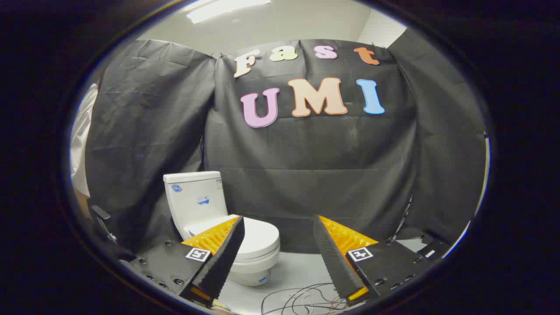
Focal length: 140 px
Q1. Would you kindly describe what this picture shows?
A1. A wide-angle view past two gripper fingers shows a white toilet in front of black drapes with colourful letters on them.

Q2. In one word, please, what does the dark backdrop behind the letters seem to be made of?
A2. Fabric

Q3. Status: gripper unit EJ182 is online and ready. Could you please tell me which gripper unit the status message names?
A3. EJ182

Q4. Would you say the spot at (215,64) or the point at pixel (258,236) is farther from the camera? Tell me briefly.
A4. Farther: the spot at (215,64)

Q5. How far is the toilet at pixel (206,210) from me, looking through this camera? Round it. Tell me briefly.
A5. The depth is 0.70 m.

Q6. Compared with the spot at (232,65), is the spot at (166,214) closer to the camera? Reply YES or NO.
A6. YES

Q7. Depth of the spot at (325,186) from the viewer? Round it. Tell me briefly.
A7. About 0.84 m.

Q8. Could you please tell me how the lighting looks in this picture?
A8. Bright, with dark outer edges

